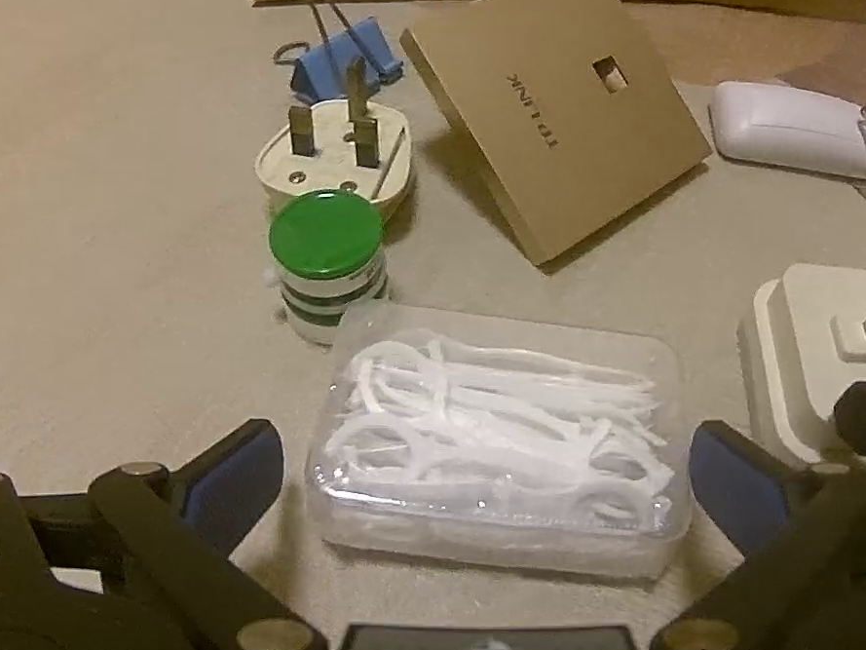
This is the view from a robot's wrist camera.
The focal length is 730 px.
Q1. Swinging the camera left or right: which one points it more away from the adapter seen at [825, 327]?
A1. left

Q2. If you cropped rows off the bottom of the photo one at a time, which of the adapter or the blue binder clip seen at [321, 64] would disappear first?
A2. the adapter

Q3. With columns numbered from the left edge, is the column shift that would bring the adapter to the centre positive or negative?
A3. negative

